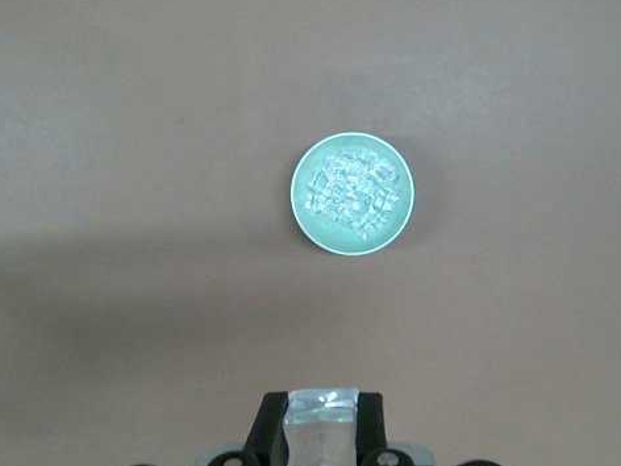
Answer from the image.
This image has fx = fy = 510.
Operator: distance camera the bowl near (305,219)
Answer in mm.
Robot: 578
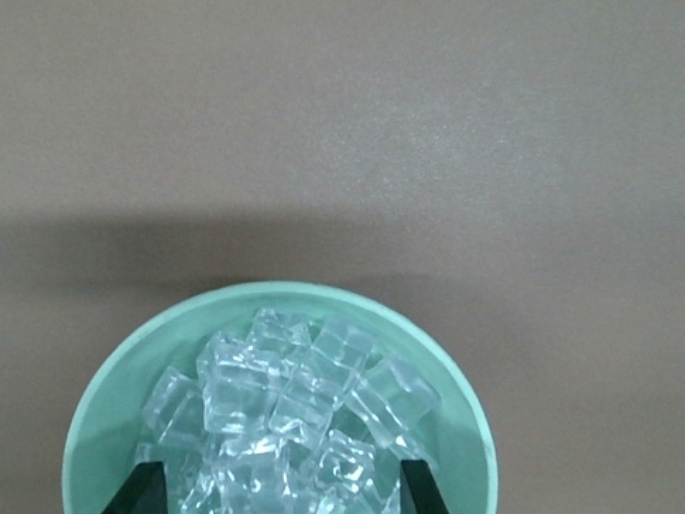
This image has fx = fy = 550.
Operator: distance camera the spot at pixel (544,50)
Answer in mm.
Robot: 208
